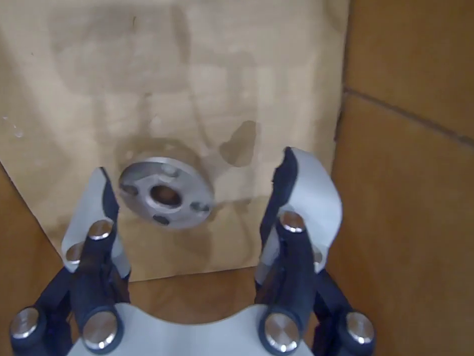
the round metal flange breadth: 6.1 centimeters
distance from camera to the round metal flange: 15.3 centimeters
